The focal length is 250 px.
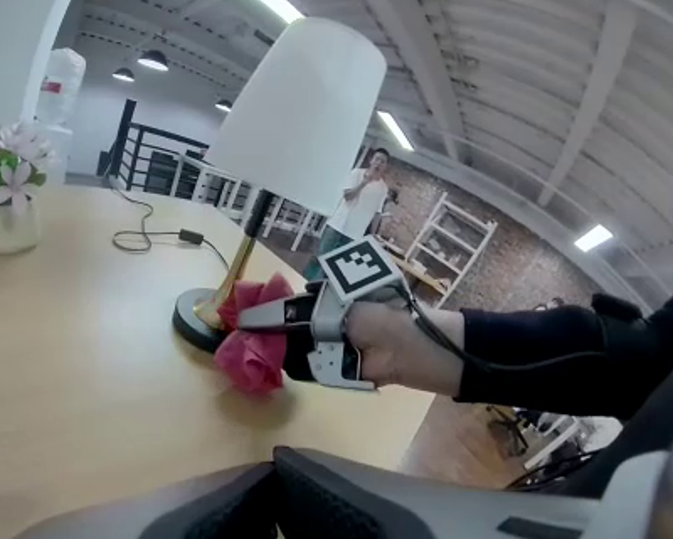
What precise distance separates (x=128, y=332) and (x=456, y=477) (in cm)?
211.8

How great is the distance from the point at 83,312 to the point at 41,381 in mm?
117

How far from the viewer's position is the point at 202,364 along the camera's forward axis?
0.258 meters

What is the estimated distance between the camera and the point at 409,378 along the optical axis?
229 mm

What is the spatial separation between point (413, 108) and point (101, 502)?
503.9 centimetres

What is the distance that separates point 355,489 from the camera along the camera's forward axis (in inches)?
2.45

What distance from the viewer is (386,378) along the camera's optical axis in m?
0.230

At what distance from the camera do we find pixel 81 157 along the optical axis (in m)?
3.052

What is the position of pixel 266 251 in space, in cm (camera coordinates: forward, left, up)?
(77.4, 21.3, 5.9)

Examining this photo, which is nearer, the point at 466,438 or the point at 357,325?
the point at 357,325

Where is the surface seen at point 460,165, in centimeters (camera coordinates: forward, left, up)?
(459.4, -226.4, 190.1)

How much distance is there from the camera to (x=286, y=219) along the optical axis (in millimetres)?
4690

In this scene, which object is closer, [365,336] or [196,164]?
[365,336]

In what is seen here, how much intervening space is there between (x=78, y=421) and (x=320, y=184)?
0.308 meters

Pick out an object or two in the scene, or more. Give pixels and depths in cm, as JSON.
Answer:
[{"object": "cloth", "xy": [253, 352], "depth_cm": 24.8}]

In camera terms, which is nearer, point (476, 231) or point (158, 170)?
point (158, 170)

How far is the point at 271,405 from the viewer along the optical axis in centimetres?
26.4

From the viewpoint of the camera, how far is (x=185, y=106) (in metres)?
4.372
